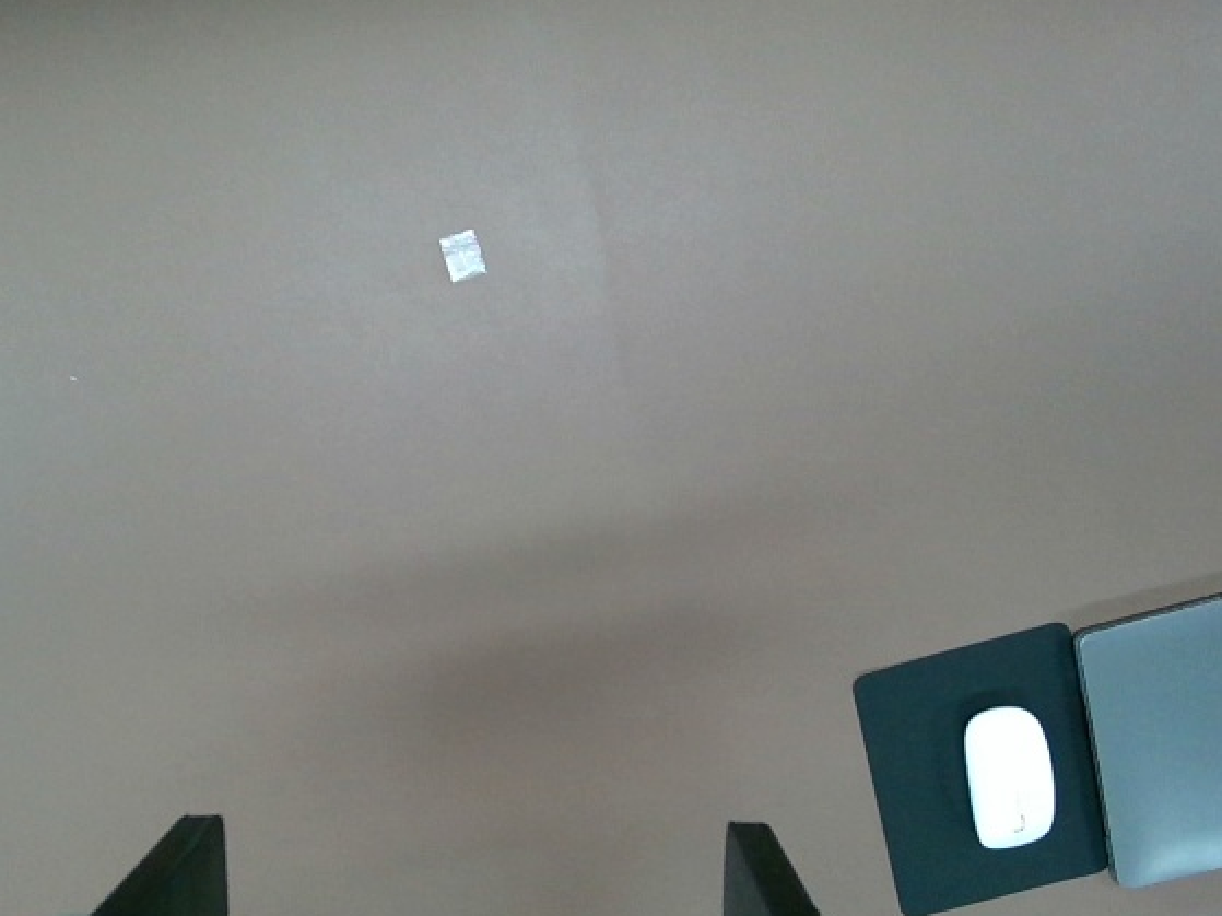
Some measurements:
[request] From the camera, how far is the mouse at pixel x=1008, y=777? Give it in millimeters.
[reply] 623 millimeters
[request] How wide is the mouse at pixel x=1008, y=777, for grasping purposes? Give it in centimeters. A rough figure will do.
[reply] 6 centimeters
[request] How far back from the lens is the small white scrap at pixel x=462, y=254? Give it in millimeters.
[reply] 566 millimeters
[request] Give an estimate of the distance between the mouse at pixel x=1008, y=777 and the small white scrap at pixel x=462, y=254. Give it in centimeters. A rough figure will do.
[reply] 55 centimeters
